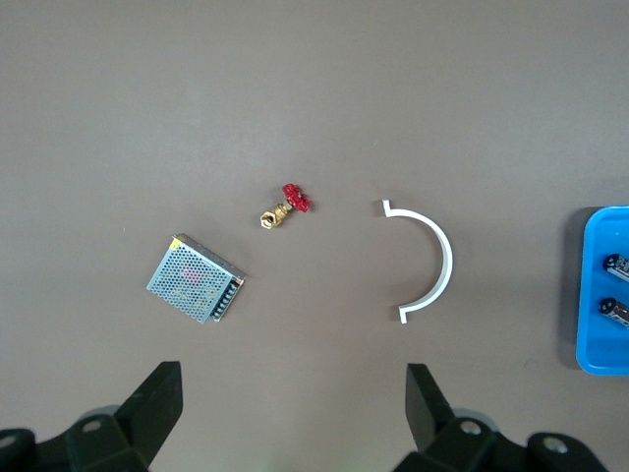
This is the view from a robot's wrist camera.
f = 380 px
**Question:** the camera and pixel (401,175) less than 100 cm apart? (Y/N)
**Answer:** Y

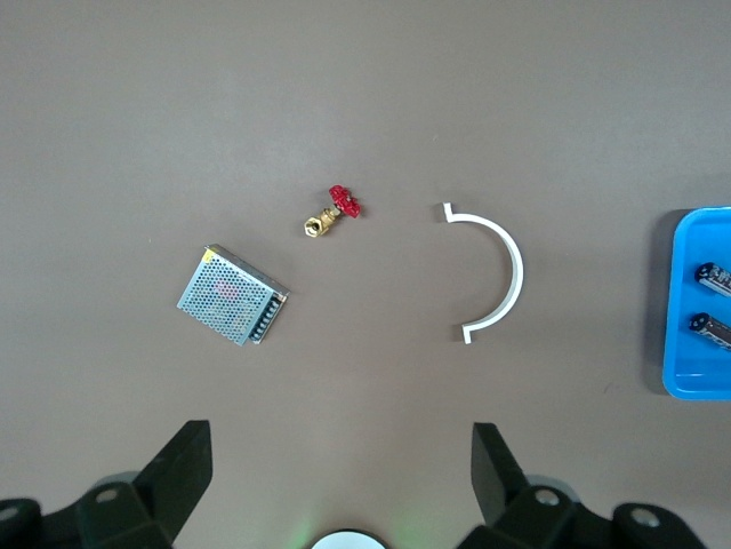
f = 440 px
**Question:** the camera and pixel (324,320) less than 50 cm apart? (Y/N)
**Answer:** N

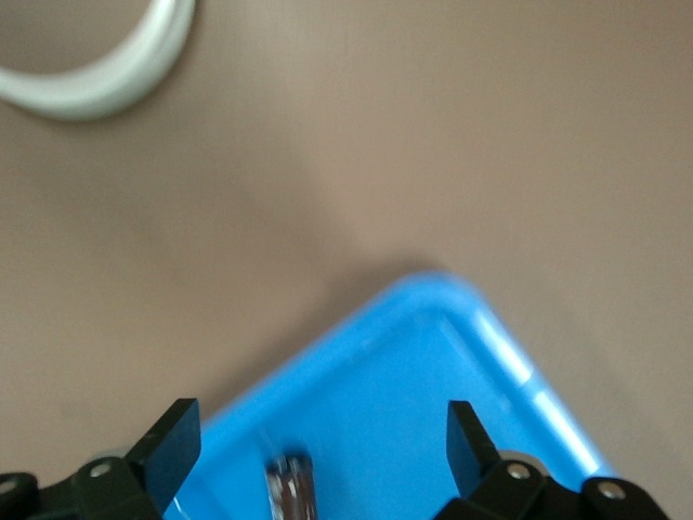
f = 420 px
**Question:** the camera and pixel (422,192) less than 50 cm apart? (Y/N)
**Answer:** Y

